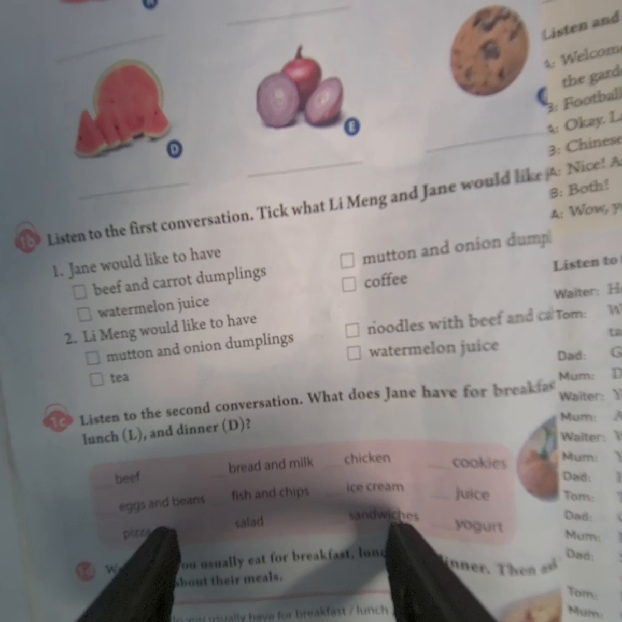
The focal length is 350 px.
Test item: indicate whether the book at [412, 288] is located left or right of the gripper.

right

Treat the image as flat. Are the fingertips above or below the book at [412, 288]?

below

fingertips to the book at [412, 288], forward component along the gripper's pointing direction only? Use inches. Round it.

1

